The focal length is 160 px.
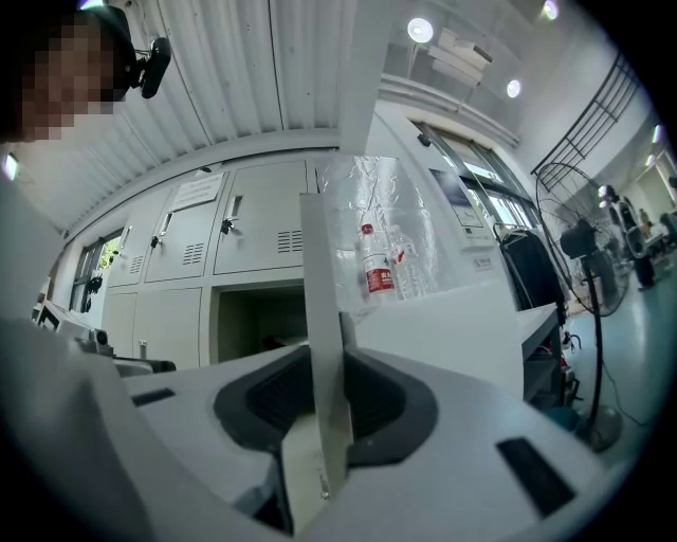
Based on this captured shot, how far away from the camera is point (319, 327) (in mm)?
108

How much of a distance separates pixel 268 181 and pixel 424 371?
1.947 ft

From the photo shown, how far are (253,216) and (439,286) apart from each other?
59.3 cm

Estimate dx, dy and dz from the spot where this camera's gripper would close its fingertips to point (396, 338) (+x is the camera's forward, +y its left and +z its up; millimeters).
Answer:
(164, -128, -71)

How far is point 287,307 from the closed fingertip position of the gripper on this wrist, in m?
0.656

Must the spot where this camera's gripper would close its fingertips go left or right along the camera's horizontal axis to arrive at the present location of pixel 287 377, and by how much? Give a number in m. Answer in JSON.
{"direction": "left", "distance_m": 0.018}

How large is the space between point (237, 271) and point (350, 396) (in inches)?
14.74

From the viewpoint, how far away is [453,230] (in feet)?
3.332

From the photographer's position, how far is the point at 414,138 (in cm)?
151.1

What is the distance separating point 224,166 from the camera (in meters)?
1.152

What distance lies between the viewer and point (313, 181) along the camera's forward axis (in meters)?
0.480

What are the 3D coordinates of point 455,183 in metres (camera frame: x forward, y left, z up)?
(1.230, -1.235, 0.864)

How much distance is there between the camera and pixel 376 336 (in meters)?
0.274

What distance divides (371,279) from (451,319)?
0.201m

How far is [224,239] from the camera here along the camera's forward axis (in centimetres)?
39.3

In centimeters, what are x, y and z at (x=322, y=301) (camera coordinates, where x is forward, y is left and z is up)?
(11.4, 0.6, -2.2)

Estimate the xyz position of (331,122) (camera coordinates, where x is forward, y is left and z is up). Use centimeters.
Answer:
(116.5, -1.2, 137.4)

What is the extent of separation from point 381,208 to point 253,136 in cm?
149.3

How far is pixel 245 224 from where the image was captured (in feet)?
1.353

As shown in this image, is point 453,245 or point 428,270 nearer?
point 428,270

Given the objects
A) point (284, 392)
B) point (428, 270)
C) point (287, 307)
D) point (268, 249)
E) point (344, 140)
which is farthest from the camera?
point (344, 140)

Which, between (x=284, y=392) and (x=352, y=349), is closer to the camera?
(x=284, y=392)

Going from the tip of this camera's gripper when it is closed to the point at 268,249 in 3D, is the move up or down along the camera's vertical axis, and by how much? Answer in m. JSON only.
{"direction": "up", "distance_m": 0.108}

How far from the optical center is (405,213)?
0.542 m

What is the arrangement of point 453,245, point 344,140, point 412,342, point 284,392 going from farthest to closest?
point 344,140 > point 453,245 > point 412,342 > point 284,392

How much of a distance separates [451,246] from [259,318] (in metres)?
1.272
